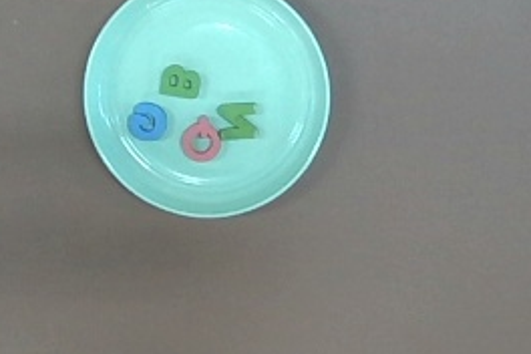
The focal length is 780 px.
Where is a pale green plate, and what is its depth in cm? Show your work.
Location: (204, 89)
Edges: (85, 95), (328, 95)
Size in pixels = 328 - 85 = 243 px
Real size: about 19.8 cm
Depth = focal length * real size / size in pixels = 780 * 19.8 / 243 = 63.6 cm
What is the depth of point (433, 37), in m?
0.639
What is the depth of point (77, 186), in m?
0.668
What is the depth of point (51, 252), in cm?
67.8
